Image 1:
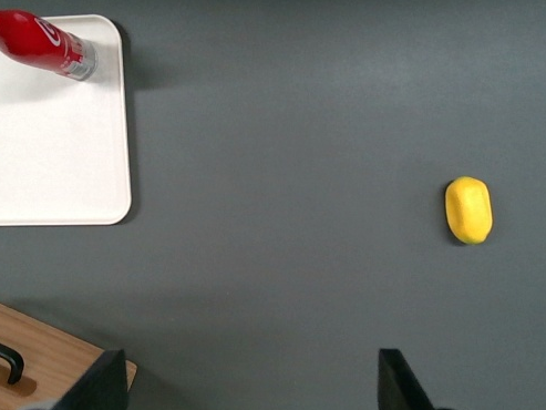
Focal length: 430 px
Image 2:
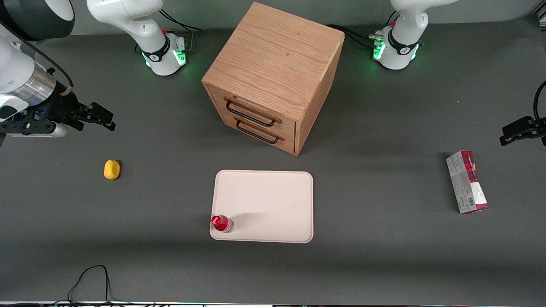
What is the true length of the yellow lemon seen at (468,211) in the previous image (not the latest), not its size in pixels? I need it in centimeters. about 8.1 cm
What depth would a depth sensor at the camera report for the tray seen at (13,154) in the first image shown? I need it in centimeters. about 55.6 cm
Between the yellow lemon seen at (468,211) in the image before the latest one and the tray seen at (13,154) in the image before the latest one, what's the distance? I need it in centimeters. about 57.5 cm
